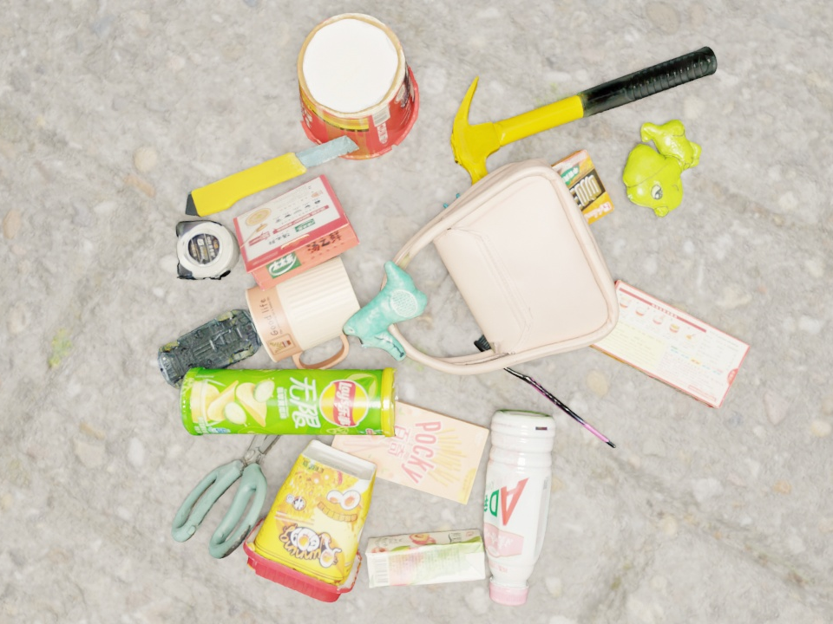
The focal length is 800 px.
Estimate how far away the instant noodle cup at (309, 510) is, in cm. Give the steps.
Edge pixels: (345, 452), (289, 587)
Physical size ~ 14.8 cm
Apparent size = sqrt((345 - 289)**2 + (587 - 452)**2) = 146 px
Distance from the camera = focal length * physical size / apparent size = 800 * 14.8 / 146 = 81.1 cm
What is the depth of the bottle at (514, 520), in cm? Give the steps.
Edge pixels: (524, 410), (507, 605)
Physical size ~ 20.5 cm
Apparent size = sqrt((524 - 507)**2 + (605 - 410)**2) = 196 px
Distance from the camera = focal length * physical size / apparent size = 800 * 20.5 / 196 = 83.7 cm
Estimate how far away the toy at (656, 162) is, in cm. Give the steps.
Edge pixels: (680, 121), (642, 206)
Physical size ~ 10.2 cm
Apparent size = sqrt((680 - 642)**2 + (206 - 121)**2) = 93 px
Distance from the camera = focal length * physical size / apparent size = 800 * 10.2 / 93 = 87.7 cm
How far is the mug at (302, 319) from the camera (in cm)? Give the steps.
Edge pixels: (260, 339), (359, 302)
Physical size ~ 11.2 cm
Apparent size = sqrt((359 - 260)**2 + (339 - 302)**2) = 106 px
Distance from the camera = focal length * physical size / apparent size = 800 * 11.2 / 106 = 84.5 cm
